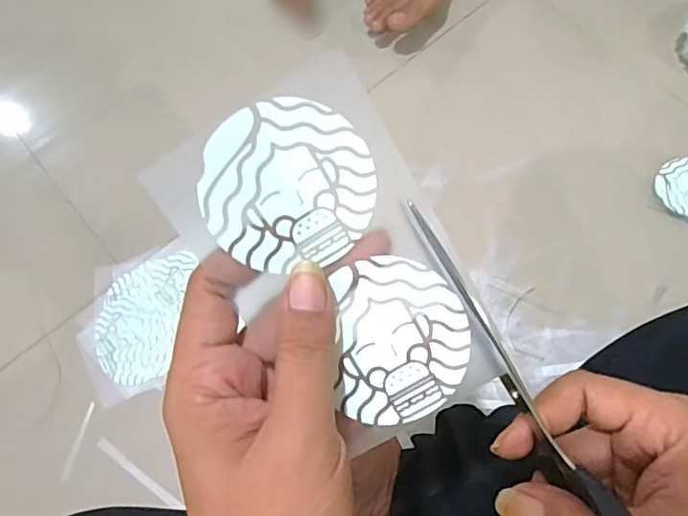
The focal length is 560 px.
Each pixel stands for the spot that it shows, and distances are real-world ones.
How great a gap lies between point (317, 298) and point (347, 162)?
2.15 inches

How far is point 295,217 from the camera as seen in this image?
0.734ft

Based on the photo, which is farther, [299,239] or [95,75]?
[95,75]

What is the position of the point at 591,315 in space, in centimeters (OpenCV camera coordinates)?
(24.4, 5.7, 55.2)

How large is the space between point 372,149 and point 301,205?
36 millimetres

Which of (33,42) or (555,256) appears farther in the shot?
(33,42)

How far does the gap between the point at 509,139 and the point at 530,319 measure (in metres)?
0.214

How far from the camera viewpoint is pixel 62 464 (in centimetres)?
54.5

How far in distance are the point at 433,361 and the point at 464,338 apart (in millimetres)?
16

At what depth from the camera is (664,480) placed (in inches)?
9.26

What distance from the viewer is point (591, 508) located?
0.721 feet

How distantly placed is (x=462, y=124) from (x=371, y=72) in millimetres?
124

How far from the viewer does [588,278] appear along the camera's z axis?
573 millimetres

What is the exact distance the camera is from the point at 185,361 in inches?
8.41

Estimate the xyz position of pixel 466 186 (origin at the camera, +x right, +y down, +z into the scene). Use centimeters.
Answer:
(13.4, -7.8, 61.3)

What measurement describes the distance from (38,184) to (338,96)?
0.515m

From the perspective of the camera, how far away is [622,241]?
1.915 feet

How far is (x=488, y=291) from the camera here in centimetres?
57.0

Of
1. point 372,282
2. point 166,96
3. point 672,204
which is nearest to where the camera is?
point 372,282

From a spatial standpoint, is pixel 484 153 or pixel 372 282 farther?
pixel 484 153

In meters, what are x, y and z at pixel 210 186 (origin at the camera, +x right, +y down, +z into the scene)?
(-0.051, -0.027, 0.216)

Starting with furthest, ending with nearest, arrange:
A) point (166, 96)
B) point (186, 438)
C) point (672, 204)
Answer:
point (166, 96)
point (672, 204)
point (186, 438)

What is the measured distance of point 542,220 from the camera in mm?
598
